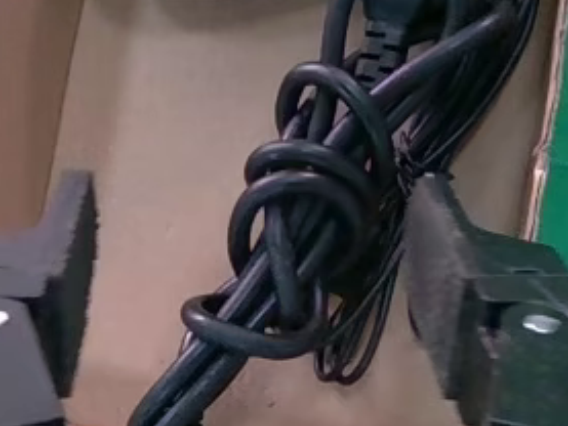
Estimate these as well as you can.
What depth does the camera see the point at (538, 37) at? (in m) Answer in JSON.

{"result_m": 0.267}

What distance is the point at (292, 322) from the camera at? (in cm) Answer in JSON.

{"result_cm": 21.5}

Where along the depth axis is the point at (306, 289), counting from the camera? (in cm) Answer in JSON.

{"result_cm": 21.7}

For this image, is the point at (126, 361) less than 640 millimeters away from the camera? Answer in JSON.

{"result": true}

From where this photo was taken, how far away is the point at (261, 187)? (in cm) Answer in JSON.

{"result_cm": 21.4}

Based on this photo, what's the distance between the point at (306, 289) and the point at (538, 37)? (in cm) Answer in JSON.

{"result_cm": 11.0}

